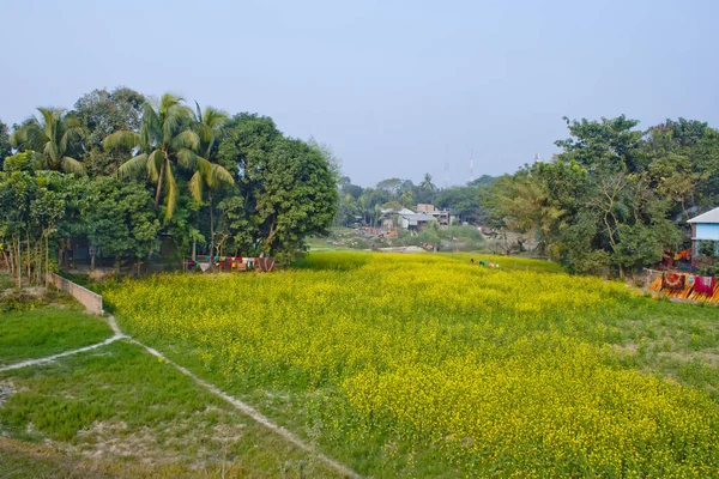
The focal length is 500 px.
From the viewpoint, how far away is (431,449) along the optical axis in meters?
7.46

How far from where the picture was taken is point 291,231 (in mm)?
25953

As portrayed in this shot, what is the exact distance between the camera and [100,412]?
8.55m

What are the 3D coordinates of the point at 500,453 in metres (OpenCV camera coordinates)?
(2.00, 3.03, 7.09)

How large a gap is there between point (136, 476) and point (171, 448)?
1.12 meters

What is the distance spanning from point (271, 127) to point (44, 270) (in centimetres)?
1309

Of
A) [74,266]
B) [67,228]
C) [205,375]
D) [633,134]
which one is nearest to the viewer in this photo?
[205,375]

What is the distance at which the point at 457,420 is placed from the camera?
305 inches

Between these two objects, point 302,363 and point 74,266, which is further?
point 74,266

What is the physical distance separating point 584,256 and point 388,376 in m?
20.5

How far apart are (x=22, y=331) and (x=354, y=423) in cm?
999

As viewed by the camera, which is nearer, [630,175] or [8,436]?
[8,436]

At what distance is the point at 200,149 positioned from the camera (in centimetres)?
2570

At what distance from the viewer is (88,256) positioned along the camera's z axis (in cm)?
2680

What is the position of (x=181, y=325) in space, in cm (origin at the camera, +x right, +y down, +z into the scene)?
(-494, 238, 1387)

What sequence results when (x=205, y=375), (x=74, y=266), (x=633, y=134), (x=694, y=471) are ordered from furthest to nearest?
(x=633, y=134) > (x=74, y=266) > (x=205, y=375) > (x=694, y=471)

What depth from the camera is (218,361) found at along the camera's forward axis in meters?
11.2

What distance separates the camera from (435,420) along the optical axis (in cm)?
800

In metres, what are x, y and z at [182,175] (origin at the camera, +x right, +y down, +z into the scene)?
(-9.01, -3.27, 25.50)

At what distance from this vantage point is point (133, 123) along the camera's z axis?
24516 millimetres

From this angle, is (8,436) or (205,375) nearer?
(8,436)

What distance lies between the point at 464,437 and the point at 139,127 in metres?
22.2

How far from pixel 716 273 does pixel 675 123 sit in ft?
53.0
